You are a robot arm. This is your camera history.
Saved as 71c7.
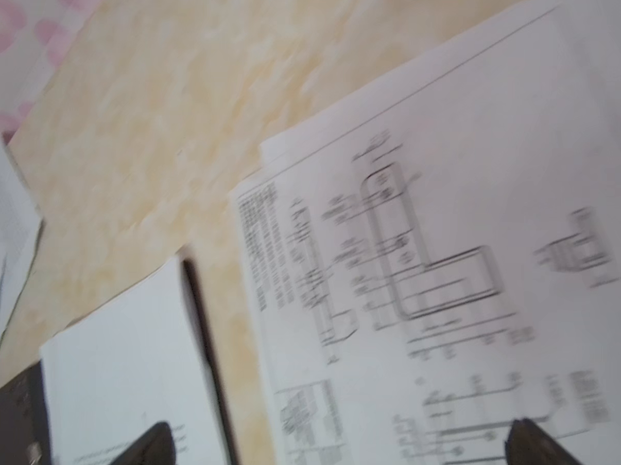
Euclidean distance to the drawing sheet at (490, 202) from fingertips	11.2 centimetres.
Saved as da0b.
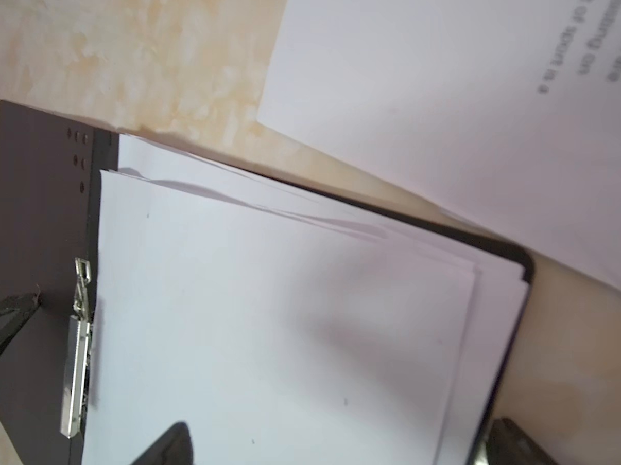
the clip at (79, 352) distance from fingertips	21.0 centimetres.
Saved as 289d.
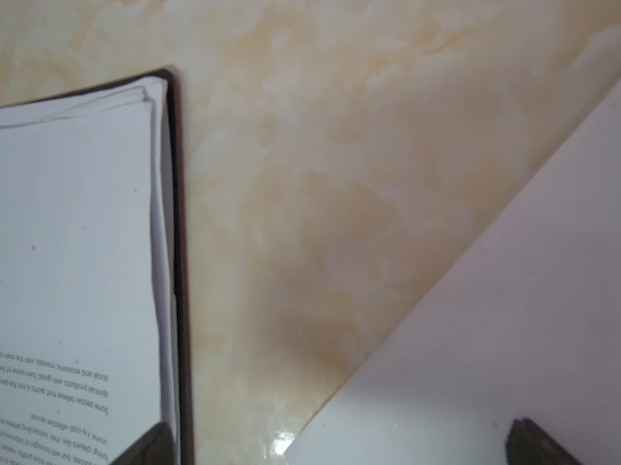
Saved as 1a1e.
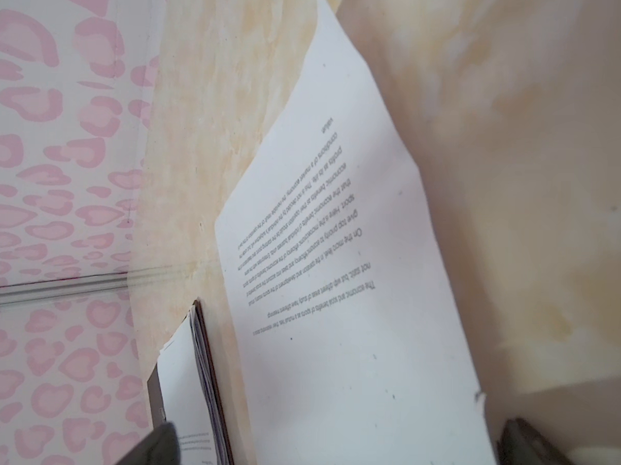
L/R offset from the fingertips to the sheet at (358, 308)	0.9 centimetres right.
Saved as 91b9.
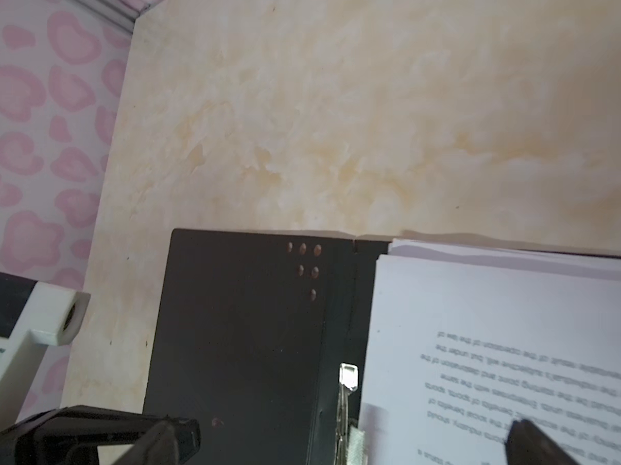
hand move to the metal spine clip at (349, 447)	0.8 centimetres right; 11.1 centimetres down; 7.4 centimetres forward.
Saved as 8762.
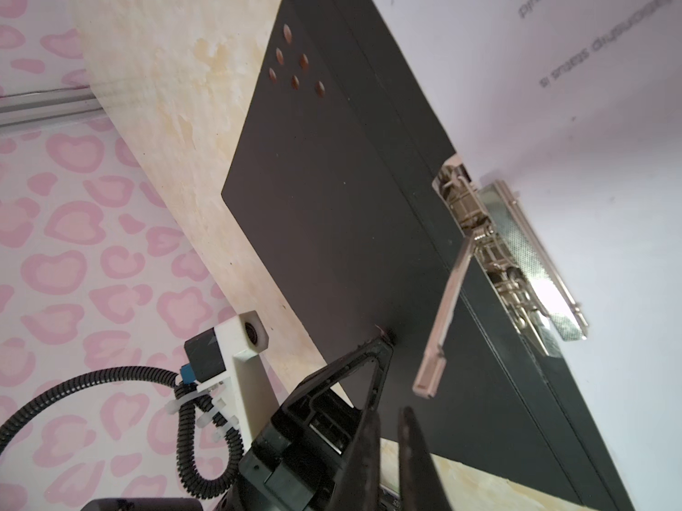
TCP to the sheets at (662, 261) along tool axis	2.4 centimetres.
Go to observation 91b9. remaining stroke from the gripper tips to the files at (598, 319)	5.7 centimetres.
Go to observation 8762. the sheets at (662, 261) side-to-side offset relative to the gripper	9.0 centimetres right.
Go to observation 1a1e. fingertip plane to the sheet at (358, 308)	5.7 centimetres.
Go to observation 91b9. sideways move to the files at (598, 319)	11.4 centimetres right.
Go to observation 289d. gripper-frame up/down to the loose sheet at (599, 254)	4.5 centimetres up.
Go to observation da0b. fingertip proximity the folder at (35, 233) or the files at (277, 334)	The files.
